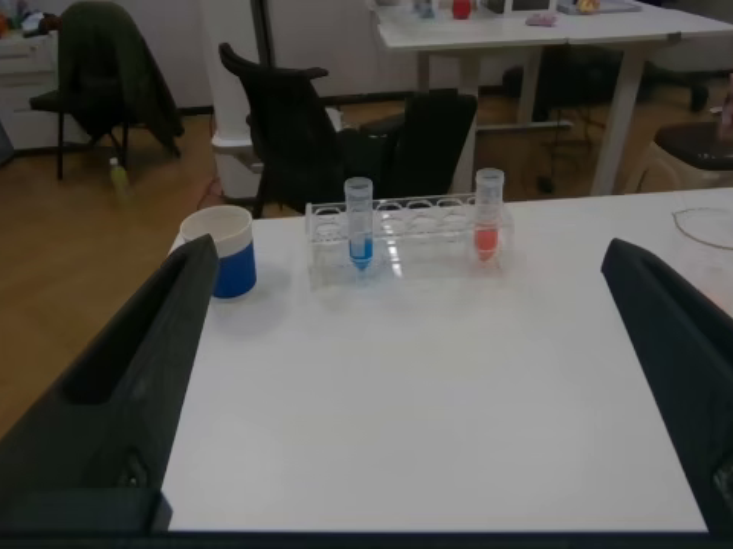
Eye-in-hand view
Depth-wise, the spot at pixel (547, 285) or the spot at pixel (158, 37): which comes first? The spot at pixel (547, 285).
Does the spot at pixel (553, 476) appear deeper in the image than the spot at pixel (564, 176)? No.
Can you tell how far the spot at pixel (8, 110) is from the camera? 9.0 feet.
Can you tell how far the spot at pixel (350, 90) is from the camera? 11.1 feet.
